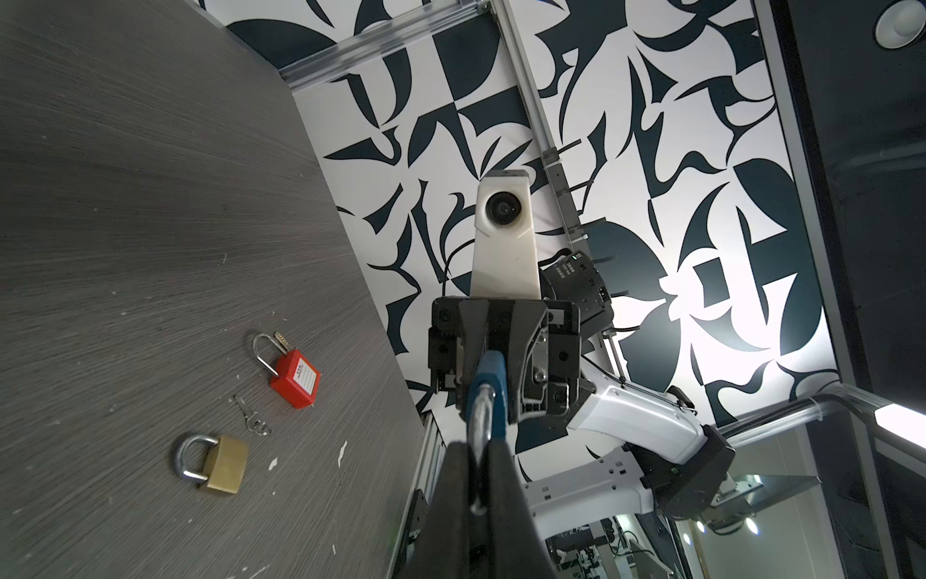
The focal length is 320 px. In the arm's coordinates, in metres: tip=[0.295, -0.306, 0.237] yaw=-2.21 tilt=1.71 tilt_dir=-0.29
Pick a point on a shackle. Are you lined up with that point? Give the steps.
Shackle: at (483, 416)
Spot straight below the gripper: below the image
Error right in the image ≈ -0.011 m
Error up in the image ≈ 0.001 m
Image right, in the arm's axes = (cos(yaw), sin(yaw)) = (cos(-2.21), sin(-2.21)) = (-0.597, -0.803)
Image up, in the arm's axes = (-sin(yaw), cos(yaw)) = (0.803, -0.597)
Move = error right · image right + error up · image up = -0.011 · (-0.597, -0.803) + 0.001 · (0.803, -0.597) = (0.007, 0.008) m
New position = tip + move = (0.295, -0.306) + (0.007, 0.008) = (0.302, -0.298) m
Distance to move = √(0.007² + 0.008²) = 0.011 m
Lined up (within 0.02 m)? 0.011 < 0.02, so yes
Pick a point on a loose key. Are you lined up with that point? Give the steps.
Loose key: at (251, 419)
Spot straight below the gripper: below the image
Error right in the image ≈ 0.000 m
Error up in the image ≈ 0.192 m
Image right, in the arm's axes = (cos(yaw), sin(yaw)) = (cos(-2.21), sin(-2.21)) = (-0.597, -0.803)
Image up, in the arm's axes = (-sin(yaw), cos(yaw)) = (0.803, -0.597)
Move = error right · image right + error up · image up = 0.000 · (-0.597, -0.803) + 0.192 · (0.803, -0.597) = (0.154, -0.115) m
New position = tip + move = (0.295, -0.306) + (0.154, -0.115) = (0.449, -0.421) m
Distance to move = √(0.154² + (-0.115)²) = 0.192 m
Lined up (within 0.02 m)? 0.192 ≥ 0.02, so no
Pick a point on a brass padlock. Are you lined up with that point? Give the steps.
Brass padlock: at (223, 463)
Spot straight below the gripper: below the image
Error right in the image ≈ 0.013 m
Error up in the image ≈ 0.144 m
Image right, in the arm's axes = (cos(yaw), sin(yaw)) = (cos(-2.21), sin(-2.21)) = (-0.597, -0.803)
Image up, in the arm's axes = (-sin(yaw), cos(yaw)) = (0.803, -0.597)
Move = error right · image right + error up · image up = 0.013 · (-0.597, -0.803) + 0.144 · (0.803, -0.597) = (0.108, -0.096) m
New position = tip + move = (0.295, -0.306) + (0.108, -0.096) = (0.403, -0.402) m
Distance to move = √(0.108² + (-0.096)²) = 0.144 m
Lined up (within 0.02 m)? 0.144 ≥ 0.02, so no
